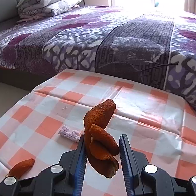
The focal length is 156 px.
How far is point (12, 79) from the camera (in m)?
0.980
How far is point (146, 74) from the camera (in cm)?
50.0
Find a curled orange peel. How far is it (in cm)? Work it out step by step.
Pixel: (99, 121)
Edges: (84, 140), (114, 138)
Size in the image = sqrt((114 - 84)**2 + (140 - 138)**2) = 30 px
True size ~ 2.1 cm
Depth = focal length * true size / size in the image = 156 * 2.1 / 30 = 10.9 cm
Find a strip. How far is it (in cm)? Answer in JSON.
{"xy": [69, 133], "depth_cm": 34.4}
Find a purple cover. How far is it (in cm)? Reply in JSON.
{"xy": [119, 46], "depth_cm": 53.1}
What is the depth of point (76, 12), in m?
1.442
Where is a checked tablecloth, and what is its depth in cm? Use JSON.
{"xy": [157, 116], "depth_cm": 37.1}
